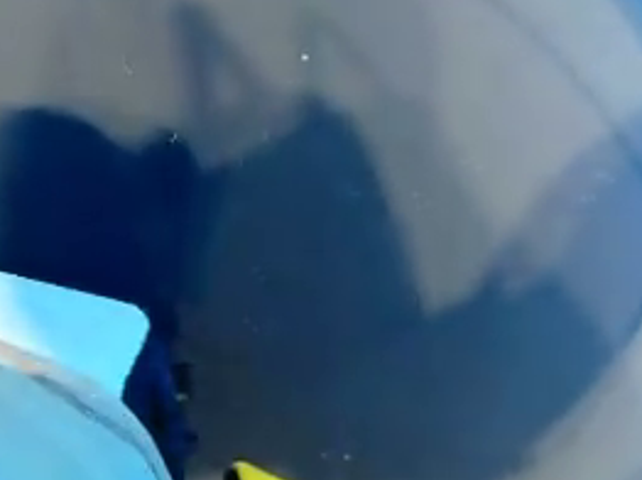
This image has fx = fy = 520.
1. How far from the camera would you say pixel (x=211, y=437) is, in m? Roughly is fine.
0.15 m
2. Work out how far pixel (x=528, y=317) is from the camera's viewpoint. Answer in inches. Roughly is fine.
8 in
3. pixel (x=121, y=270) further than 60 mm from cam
yes
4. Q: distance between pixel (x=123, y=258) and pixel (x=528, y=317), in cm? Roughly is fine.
16 cm
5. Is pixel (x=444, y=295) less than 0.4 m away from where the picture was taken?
yes
